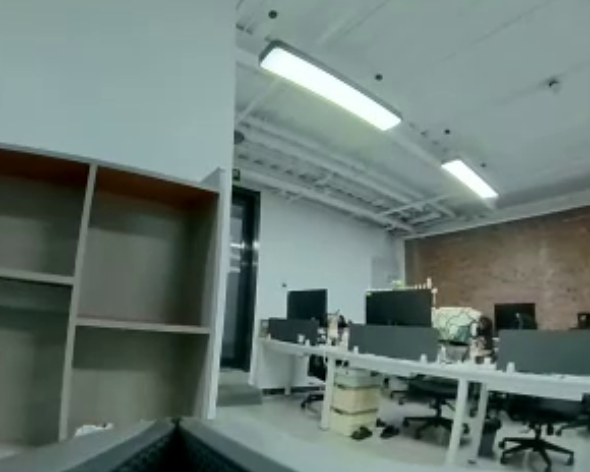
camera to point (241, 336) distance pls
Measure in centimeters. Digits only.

371.5

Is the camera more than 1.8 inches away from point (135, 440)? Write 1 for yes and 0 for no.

1

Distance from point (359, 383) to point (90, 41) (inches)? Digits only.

119.5

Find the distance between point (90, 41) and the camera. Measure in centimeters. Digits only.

59.1

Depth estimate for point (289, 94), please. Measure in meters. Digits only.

2.701

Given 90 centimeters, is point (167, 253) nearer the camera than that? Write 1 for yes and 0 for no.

1

